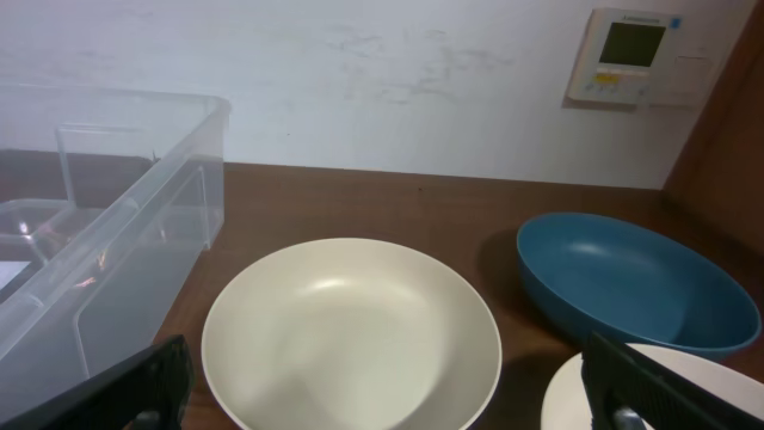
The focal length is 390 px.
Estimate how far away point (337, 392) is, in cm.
27.5
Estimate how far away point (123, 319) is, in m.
0.237
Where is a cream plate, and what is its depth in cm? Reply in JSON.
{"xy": [352, 335], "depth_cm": 32.2}
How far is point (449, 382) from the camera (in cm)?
27.6
